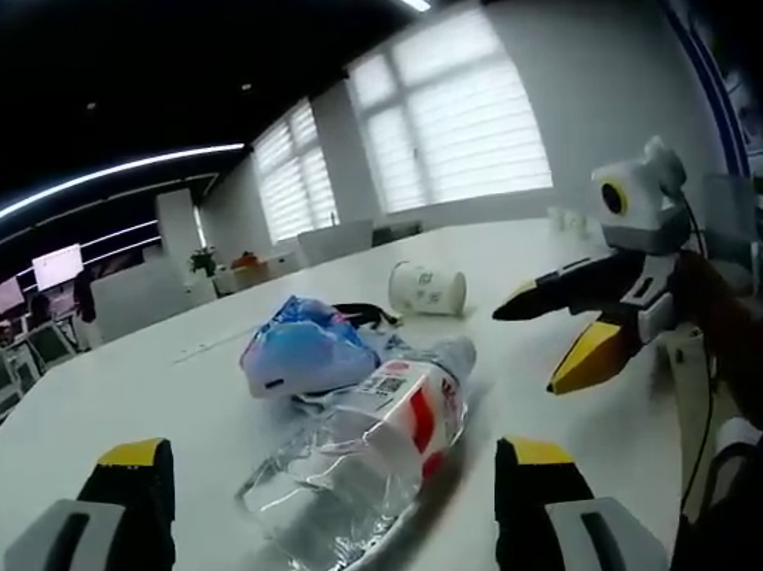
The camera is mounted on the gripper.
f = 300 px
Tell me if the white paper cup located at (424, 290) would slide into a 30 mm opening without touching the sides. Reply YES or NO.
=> NO.
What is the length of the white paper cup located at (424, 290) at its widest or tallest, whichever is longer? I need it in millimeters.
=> Approximately 97 mm.
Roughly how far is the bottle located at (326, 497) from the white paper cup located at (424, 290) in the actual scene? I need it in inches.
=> Estimated: 11.7 in.
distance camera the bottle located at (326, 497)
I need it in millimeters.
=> 89 mm or so.
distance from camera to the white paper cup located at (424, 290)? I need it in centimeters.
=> Its depth is about 35.5 cm.
